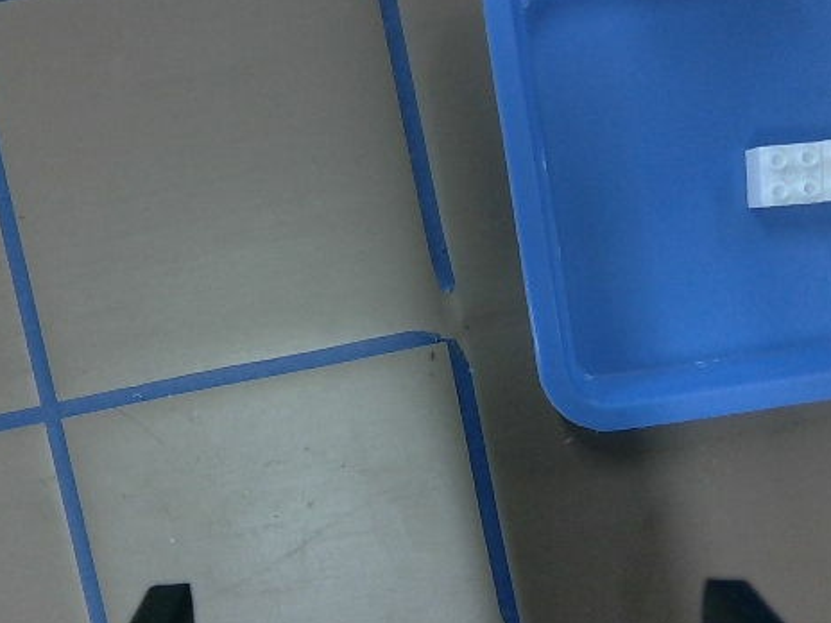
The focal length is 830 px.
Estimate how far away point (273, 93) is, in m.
0.466
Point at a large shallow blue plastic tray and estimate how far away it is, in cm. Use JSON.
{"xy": [672, 38], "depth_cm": 45.4}
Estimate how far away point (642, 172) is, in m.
0.461
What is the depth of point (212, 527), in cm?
48.5
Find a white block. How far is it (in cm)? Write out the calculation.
Pixel: (819, 172)
Opposite edges: (813, 141), (818, 200)
Size in the image = √((818 - 813)² + (200 - 141)²) = 59 px
Physical size ≈ 3.1 cm
Depth = focal length · physical size / size in the image = 830 · 3.1 / 59 = 43.6 cm
